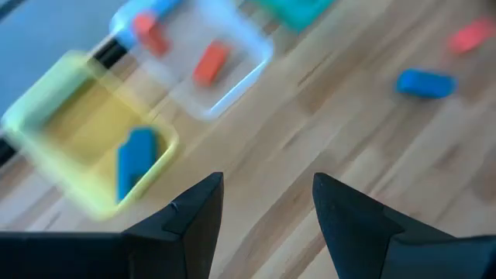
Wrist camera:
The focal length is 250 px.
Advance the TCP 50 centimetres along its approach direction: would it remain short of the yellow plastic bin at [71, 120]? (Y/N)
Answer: N
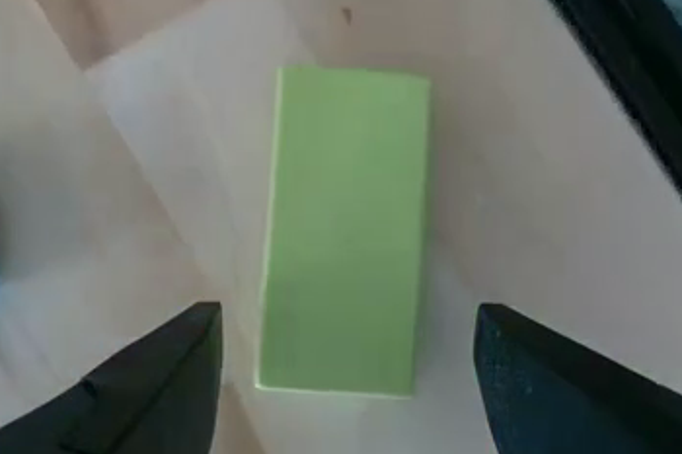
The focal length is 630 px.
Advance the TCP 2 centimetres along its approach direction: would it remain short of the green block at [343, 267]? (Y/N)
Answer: N
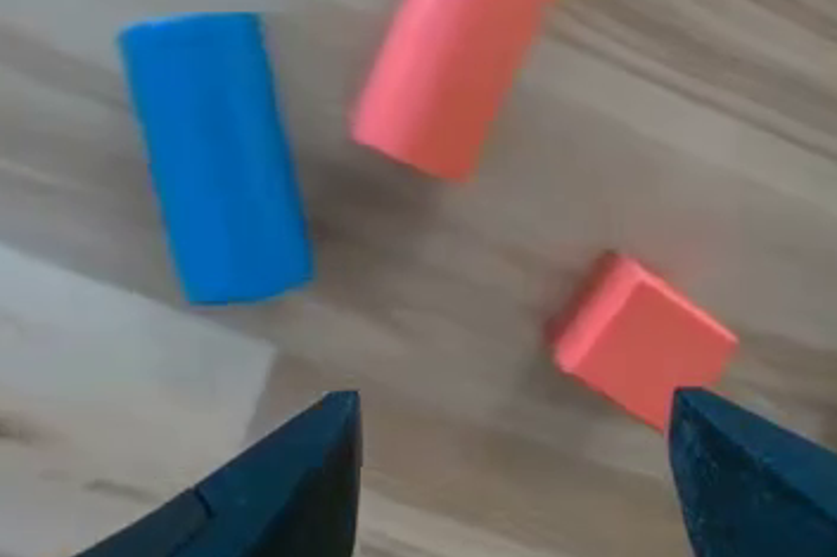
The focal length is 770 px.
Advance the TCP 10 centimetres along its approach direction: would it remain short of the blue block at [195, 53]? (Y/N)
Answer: N
